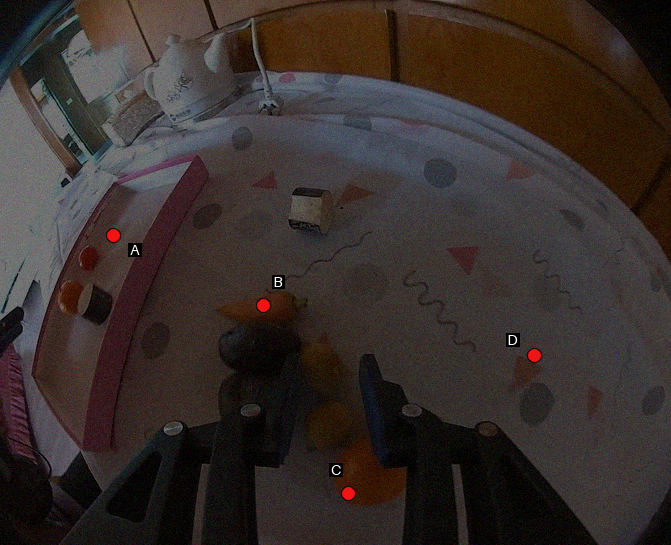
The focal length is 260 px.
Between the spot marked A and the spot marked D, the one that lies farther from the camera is the spot marked A.
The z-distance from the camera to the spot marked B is 155 millimetres.
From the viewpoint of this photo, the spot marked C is 96 millimetres away.
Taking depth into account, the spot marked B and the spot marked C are 117 millimetres apart.
